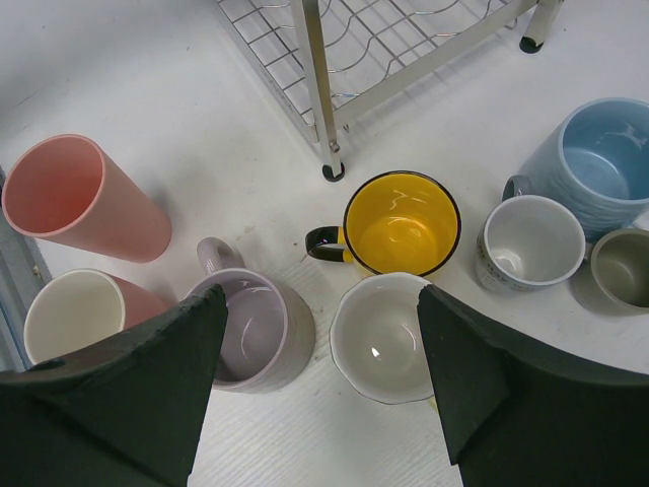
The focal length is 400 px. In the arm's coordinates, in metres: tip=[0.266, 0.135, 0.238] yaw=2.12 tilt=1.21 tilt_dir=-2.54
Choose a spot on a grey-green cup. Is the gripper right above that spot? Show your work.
Grey-green cup: at (623, 283)
Where the gripper would land: (348, 329)
Error right in the image ≈ 0.231 m
Error up in the image ≈ 0.048 m
Image right, in the arm's axes = (cos(yaw), sin(yaw)) = (cos(2.12), sin(2.12)) = (-0.522, 0.853)
Image up, in the arm's axes = (-sin(yaw), cos(yaw)) = (-0.853, -0.522)
Move = error right · image right + error up · image up = 0.231 · (-0.522, 0.853) + 0.048 · (-0.853, -0.522) = (-0.162, 0.172) m
Goal = tip + move = (0.266, 0.135) + (-0.162, 0.172) = (0.104, 0.307) m
Length of the move = √((-0.162)² + 0.172²) = 0.236 m
Lined up (within 0.02 m)? 0.236 ≥ 0.02, so no
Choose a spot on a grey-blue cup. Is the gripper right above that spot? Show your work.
Grey-blue cup: at (591, 166)
Where the gripper would land: (348, 329)
Error right in the image ≈ 0.226 m
Error up in the image ≈ 0.160 m
Image right, in the arm's axes = (cos(yaw), sin(yaw)) = (cos(2.12), sin(2.12)) = (-0.522, 0.853)
Image up, in the arm's axes = (-sin(yaw), cos(yaw)) = (-0.853, -0.522)
Move = error right · image right + error up · image up = 0.226 · (-0.522, 0.853) + 0.160 · (-0.853, -0.522) = (-0.254, 0.109) m
Goal = tip + move = (0.266, 0.135) + (-0.254, 0.109) = (0.012, 0.244) m
Length of the move = √((-0.254)² + 0.109²) = 0.276 m
Lined up (within 0.02 m)? 0.276 ≥ 0.02, so no
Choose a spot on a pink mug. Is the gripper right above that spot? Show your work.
Pink mug: at (66, 195)
Where the gripper would land: (348, 329)
Error right in the image ≈ -0.252 m
Error up in the image ≈ 0.123 m
Image right, in the arm's axes = (cos(yaw), sin(yaw)) = (cos(2.12), sin(2.12)) = (-0.522, 0.853)
Image up, in the arm's axes = (-sin(yaw), cos(yaw)) = (-0.853, -0.522)
Move = error right · image right + error up · image up = -0.252 · (-0.522, 0.853) + 0.123 · (-0.853, -0.522) = (0.027, -0.279) m
Goal = tip + move = (0.266, 0.135) + (0.027, -0.279) = (0.293, -0.144) m
Length of the move = √(0.027² + (-0.279)²) = 0.280 m
Lined up (within 0.02 m)? 0.280 ≥ 0.02, so no
